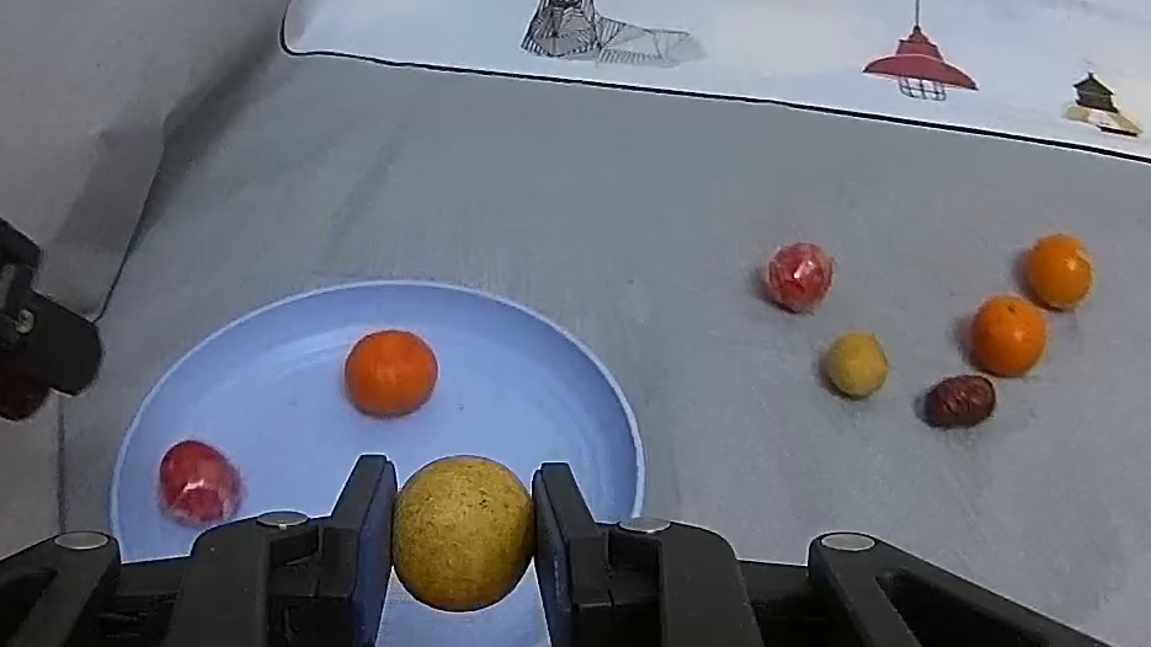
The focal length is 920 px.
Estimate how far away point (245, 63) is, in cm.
54.8
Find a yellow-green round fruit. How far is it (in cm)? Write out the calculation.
Position in the image: (463, 533)
Edges: (463, 456), (463, 611)
Span in the image = 611 − 456 = 155 px
Physical span ≈ 2.2 cm
Depth = focal length × physical span ÷ span in the image = 920 × 2.2 ÷ 155 = 13.1 cm
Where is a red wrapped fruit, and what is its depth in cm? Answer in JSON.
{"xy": [201, 480], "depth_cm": 32.6}
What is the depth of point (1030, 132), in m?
0.51
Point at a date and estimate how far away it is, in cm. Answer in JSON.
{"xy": [958, 400], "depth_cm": 34.5}
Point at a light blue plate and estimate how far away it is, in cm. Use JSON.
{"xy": [254, 416], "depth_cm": 37.7}
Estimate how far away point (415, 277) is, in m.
0.45
